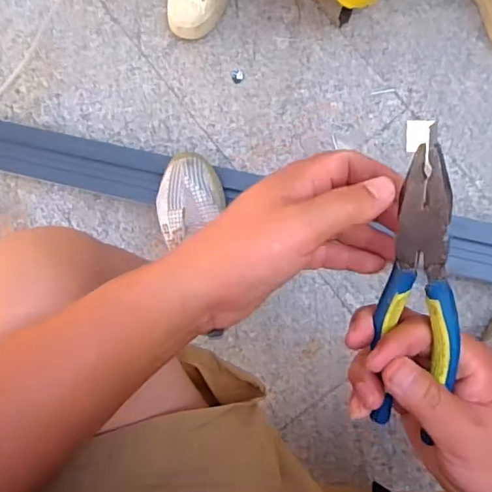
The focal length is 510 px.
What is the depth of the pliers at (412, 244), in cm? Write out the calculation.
Opposite edges: (437, 141), (437, 381)
Actual span across the line of sight: about 14.9 cm
Span in pixels = 381 - 141 = 240 px
Distance = focal length * actual span / span in pixels = 510 * 14.9 / 240 = 31.7 cm
